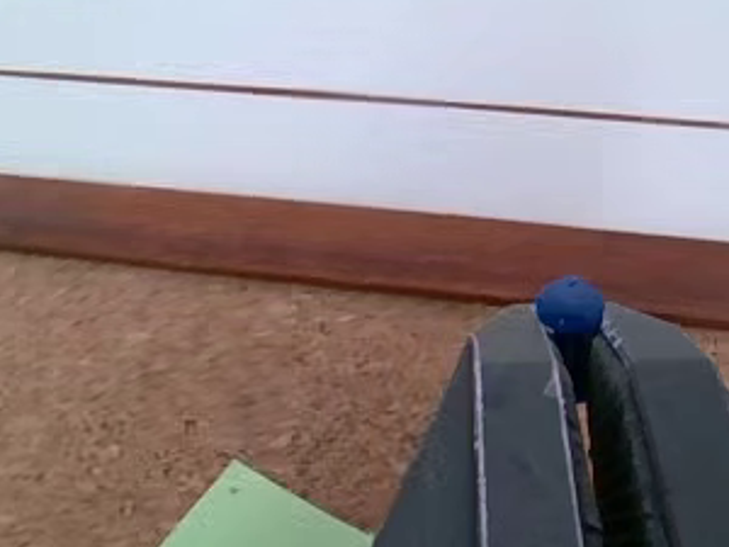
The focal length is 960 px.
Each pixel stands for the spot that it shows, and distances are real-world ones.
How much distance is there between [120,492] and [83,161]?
0.09 m

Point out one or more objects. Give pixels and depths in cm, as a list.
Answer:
- blue pin (569, 302): 9.2 cm

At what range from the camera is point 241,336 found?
0.533 feet

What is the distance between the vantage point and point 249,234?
0.574 feet

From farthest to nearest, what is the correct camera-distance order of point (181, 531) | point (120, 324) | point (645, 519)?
1. point (120, 324)
2. point (181, 531)
3. point (645, 519)

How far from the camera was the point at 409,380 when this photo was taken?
0.498 ft

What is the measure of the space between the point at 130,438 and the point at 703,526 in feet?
0.35

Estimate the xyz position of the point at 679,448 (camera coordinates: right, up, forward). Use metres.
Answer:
(0.023, -0.013, 0.069)

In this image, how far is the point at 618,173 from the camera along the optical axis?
0.607ft

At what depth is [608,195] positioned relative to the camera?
0.18 m

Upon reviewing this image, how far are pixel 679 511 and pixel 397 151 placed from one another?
14.1 centimetres

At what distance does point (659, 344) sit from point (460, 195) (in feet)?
0.34

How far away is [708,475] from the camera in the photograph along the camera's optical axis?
6.6cm

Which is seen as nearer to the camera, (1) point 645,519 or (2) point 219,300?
(1) point 645,519

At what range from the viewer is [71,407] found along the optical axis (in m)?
0.16

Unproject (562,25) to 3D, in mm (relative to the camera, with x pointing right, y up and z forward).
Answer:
(47, 58, 222)

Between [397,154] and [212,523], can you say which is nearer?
[212,523]

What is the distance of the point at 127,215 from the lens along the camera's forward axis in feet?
0.60
